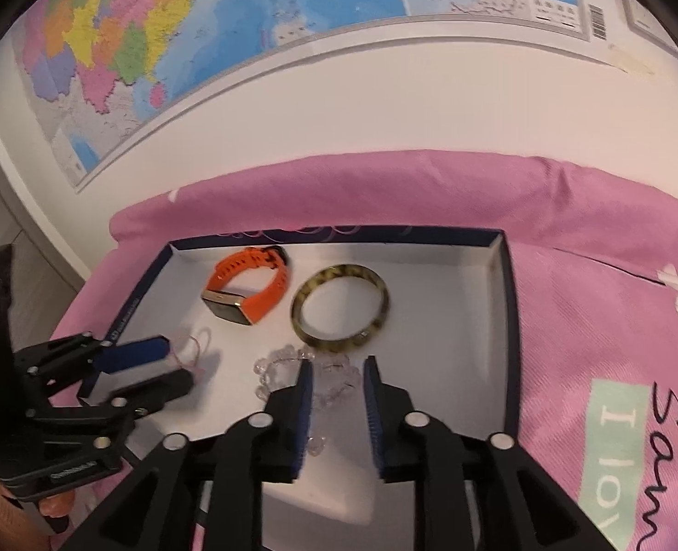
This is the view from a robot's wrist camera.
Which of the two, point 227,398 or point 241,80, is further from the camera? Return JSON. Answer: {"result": "point 241,80"}
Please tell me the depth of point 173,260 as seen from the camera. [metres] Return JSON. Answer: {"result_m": 0.260}
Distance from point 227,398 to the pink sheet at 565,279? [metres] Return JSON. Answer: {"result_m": 0.227}
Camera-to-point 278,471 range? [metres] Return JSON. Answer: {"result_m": 0.061}
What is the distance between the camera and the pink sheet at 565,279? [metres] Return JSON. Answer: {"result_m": 0.137}
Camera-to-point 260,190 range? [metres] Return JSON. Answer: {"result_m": 0.275}
